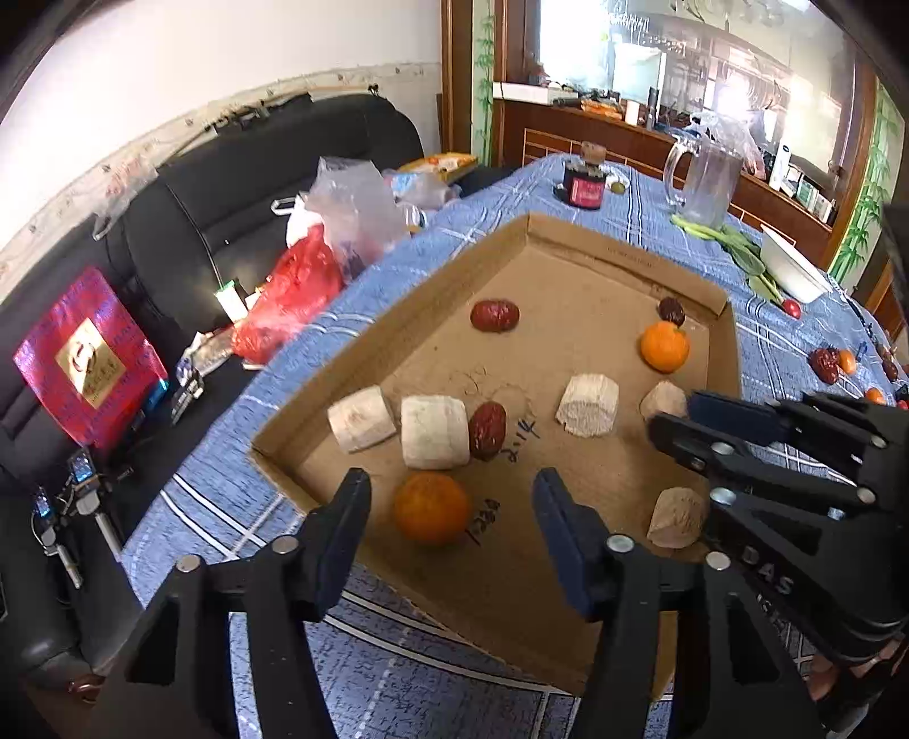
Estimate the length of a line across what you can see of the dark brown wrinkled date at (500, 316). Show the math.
Actual size: about 3.2 cm
Edge pixels: (470, 316), (518, 316)
Size in the image = 518 - 470 = 48 px
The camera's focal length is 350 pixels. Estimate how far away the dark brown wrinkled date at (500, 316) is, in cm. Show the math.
Depth = focal length * actual size / size in the image = 350 * 3.2 / 48 = 23.3 cm
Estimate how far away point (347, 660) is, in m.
0.106
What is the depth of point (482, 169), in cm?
109.0
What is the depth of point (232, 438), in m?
0.169
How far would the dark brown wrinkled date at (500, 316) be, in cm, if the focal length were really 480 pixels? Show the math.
Depth = focal length * actual size / size in the image = 480 * 3.2 / 48 = 32.0 cm
